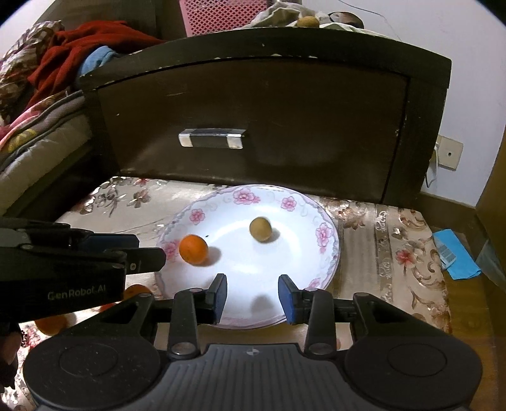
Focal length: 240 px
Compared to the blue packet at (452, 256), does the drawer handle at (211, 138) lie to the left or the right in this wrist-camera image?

left

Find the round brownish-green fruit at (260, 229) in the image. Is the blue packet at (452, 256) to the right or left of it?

right

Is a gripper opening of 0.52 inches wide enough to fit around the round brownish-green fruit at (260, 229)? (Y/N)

N

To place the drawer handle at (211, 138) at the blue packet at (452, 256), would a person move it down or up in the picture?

down

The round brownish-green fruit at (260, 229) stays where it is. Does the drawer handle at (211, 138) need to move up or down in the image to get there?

down

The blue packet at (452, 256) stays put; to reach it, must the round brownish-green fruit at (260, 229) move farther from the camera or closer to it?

farther

